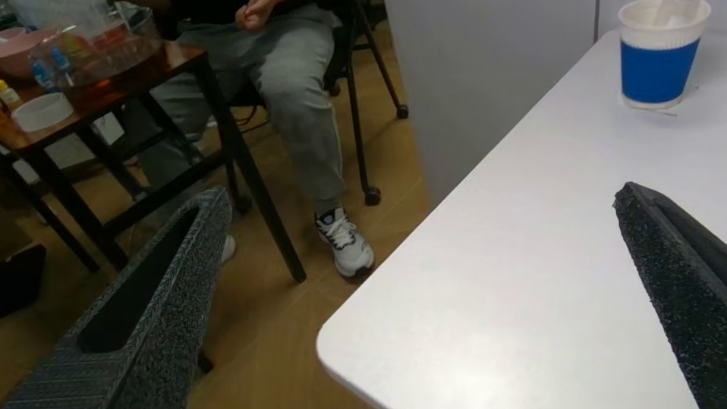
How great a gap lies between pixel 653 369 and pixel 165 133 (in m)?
1.399

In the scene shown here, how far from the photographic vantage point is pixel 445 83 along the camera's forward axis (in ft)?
3.216

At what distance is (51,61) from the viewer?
39.59 inches

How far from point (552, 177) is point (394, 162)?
145.2 centimetres

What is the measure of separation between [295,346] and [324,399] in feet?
0.628

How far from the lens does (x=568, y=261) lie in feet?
1.235

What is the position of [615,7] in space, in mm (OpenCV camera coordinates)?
(345, -268, 650)

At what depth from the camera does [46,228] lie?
84.41 inches

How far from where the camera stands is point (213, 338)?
1.450 meters

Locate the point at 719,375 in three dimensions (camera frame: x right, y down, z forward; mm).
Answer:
(60, 29, 77)

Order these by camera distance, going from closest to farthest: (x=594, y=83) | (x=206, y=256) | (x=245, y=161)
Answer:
(x=206, y=256) → (x=594, y=83) → (x=245, y=161)

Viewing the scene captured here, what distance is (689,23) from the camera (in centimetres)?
43.0

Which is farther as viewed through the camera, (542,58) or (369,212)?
(369,212)

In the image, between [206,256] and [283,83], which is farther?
[283,83]

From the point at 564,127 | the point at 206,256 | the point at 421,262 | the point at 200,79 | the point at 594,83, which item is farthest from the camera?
the point at 200,79

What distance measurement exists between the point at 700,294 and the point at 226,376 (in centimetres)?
140.3

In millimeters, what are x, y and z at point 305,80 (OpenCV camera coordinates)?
(-149, -324, 1293)

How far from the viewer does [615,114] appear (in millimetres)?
511

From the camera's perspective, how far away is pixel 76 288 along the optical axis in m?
1.777

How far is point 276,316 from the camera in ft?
4.719

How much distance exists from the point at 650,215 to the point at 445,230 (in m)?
0.340

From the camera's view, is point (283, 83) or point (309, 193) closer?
point (283, 83)

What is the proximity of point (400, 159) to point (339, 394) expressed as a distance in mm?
985
